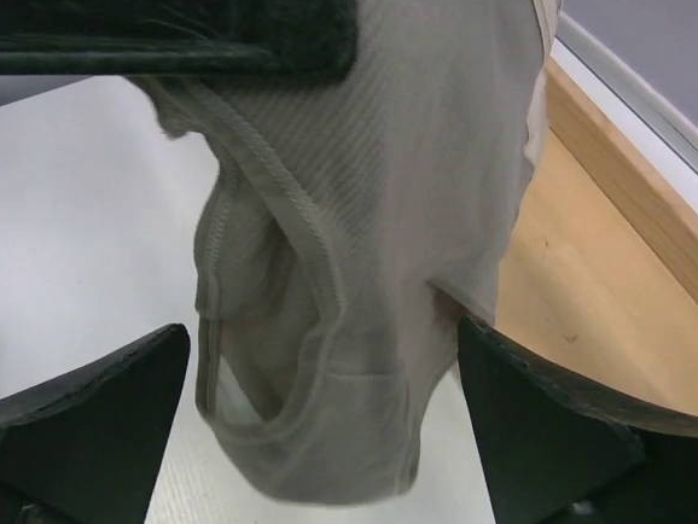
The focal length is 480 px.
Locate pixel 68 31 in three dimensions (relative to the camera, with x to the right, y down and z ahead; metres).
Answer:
(-0.046, -0.038, 0.077)

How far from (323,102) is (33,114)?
0.558 m

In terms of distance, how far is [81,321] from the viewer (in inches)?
15.83

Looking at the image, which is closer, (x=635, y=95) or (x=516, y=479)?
(x=516, y=479)

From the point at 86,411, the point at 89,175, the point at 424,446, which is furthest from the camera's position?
the point at 89,175

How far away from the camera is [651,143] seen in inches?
20.25

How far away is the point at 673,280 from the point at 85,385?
476 mm

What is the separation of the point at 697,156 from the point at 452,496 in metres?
0.439

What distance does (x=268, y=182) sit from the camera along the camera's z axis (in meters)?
0.097

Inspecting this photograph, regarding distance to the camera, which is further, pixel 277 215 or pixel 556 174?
pixel 556 174

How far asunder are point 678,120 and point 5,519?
64.5 cm

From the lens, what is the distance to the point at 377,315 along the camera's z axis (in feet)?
0.407

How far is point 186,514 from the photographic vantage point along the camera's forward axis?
1.100ft

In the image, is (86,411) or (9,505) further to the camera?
(86,411)

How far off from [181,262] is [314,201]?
362 millimetres

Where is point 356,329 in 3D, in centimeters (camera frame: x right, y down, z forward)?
(0.2, 1.7, 12.4)

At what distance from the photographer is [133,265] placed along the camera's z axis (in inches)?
16.84

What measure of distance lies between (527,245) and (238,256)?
0.376 meters

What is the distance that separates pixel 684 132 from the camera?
52.1 cm

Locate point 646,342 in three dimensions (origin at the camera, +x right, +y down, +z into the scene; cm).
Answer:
(24.8, 6.7, 39.9)

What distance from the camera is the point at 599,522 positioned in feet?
0.228

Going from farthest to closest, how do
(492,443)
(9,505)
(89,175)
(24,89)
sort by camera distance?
(24,89) → (89,175) → (492,443) → (9,505)

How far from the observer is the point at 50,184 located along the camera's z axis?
468 mm
